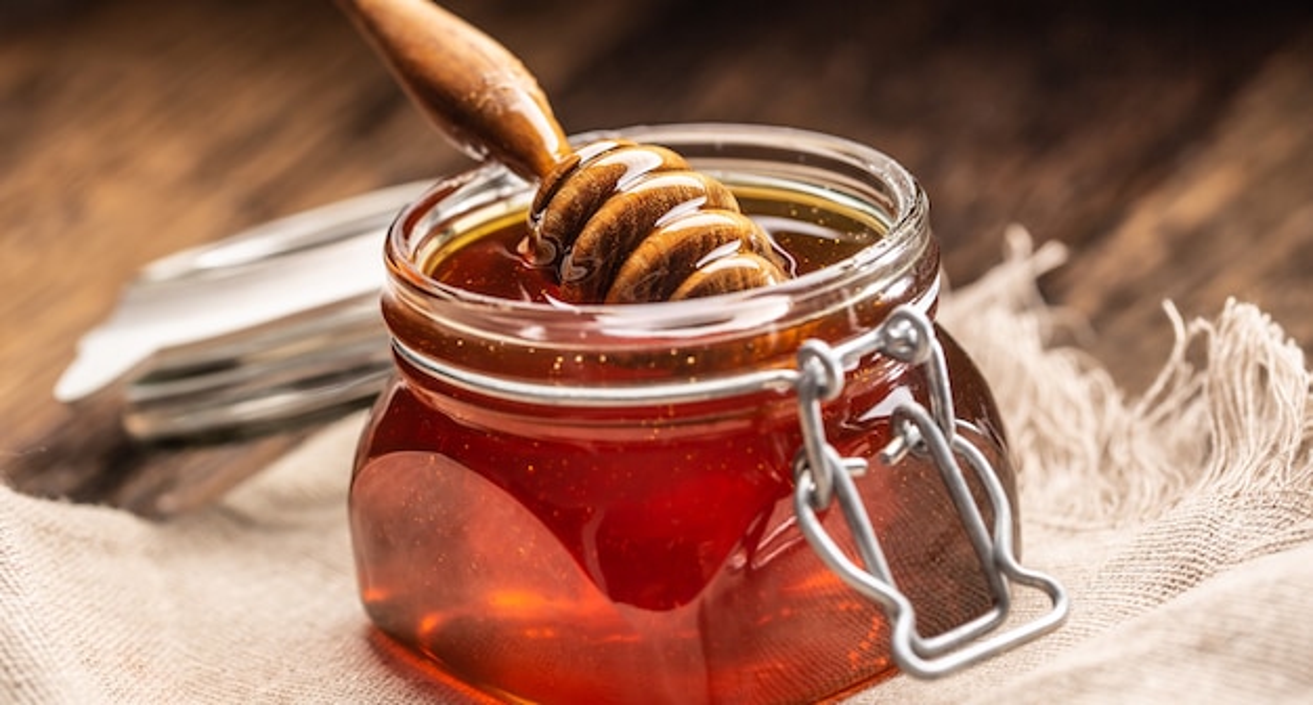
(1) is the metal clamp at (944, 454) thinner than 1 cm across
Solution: No
